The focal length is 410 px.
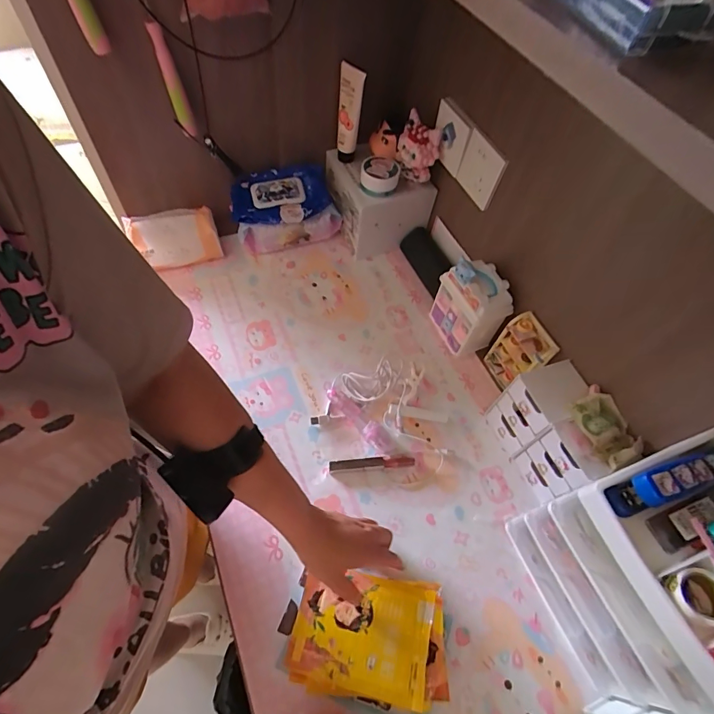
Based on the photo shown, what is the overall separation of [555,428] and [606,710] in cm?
32.9

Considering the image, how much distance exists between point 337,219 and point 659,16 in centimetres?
66.0

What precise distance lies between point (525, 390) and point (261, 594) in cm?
44.3

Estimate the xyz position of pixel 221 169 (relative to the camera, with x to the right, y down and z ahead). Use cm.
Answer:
(-24.3, -33.1, 74.3)

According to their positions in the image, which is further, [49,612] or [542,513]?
[542,513]

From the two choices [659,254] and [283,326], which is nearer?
[659,254]

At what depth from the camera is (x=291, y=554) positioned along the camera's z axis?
0.544 metres

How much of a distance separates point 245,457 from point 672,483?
0.400 meters

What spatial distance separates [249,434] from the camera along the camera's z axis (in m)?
0.418

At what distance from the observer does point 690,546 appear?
15.78 inches

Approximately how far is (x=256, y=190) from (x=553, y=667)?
855 mm

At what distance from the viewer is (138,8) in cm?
51.9

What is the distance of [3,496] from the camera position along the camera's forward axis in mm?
171

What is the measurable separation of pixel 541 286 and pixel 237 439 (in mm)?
607

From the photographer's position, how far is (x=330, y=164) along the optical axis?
0.821m

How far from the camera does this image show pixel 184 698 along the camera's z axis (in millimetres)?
994

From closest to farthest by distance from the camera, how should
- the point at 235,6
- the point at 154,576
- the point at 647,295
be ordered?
the point at 154,576 → the point at 235,6 → the point at 647,295

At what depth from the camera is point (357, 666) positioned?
45.3cm

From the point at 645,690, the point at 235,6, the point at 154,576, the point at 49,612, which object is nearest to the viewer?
the point at 49,612

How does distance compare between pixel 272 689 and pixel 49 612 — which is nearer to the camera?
pixel 49 612

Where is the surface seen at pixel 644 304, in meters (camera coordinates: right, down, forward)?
(0.427, -0.076, 0.643)

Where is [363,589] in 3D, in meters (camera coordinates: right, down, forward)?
(0.007, 0.291, 0.503)

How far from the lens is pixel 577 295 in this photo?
2.368 ft
